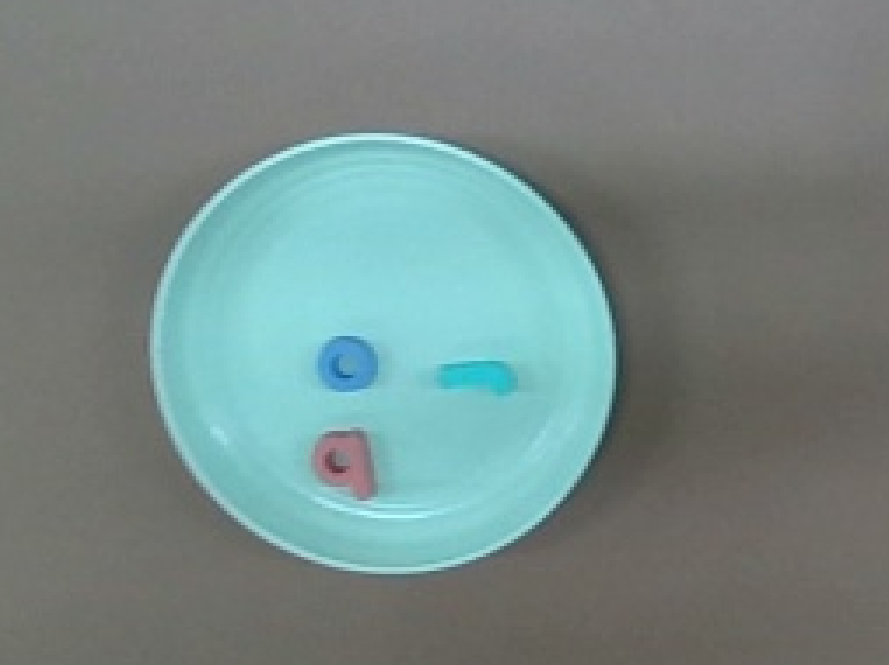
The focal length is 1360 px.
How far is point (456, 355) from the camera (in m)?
0.604
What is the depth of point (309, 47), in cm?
57.9
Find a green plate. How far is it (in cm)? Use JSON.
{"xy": [386, 323], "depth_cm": 60.1}
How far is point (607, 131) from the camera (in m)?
0.590
